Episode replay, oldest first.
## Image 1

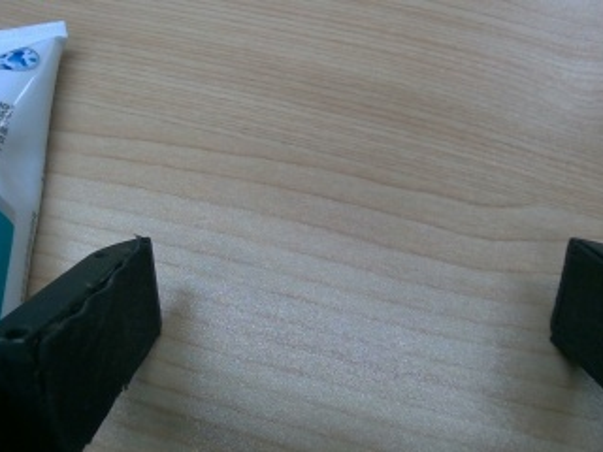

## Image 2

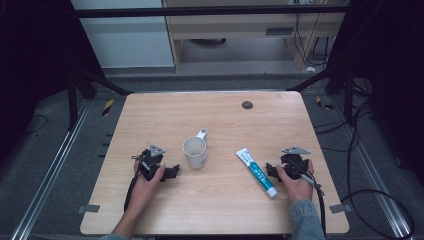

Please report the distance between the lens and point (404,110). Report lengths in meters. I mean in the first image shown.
0.125 m
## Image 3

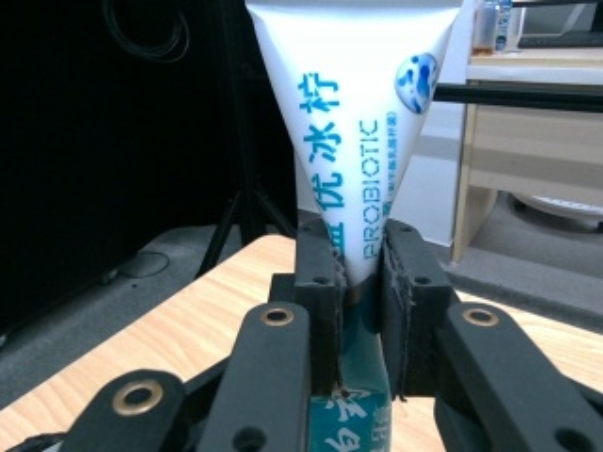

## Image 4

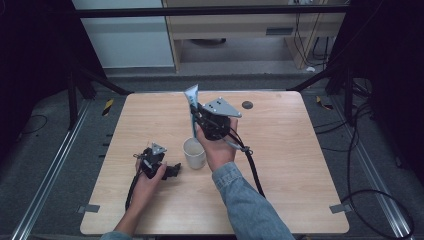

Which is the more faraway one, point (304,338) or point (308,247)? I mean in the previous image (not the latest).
Point (308,247)
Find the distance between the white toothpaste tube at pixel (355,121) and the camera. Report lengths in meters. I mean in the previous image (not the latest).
0.077 m
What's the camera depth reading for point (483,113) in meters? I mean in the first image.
0.123 m
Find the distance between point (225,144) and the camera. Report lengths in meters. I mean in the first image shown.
0.121 m
